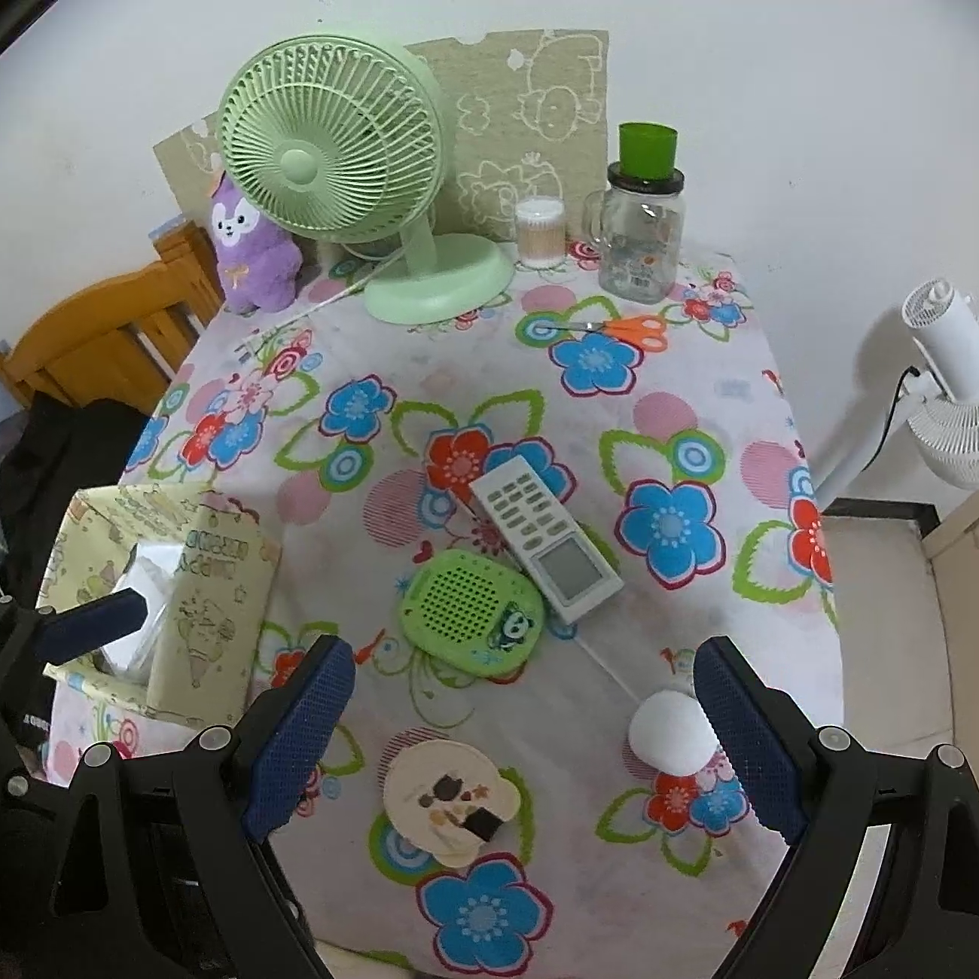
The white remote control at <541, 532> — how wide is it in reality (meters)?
Probably around 0.05 meters.
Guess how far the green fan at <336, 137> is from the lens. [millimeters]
Close to 227 millimeters.
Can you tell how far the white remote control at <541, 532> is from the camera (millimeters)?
Maybe 301 millimeters.
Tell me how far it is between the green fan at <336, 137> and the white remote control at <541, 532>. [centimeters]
My estimate is 32 centimeters.
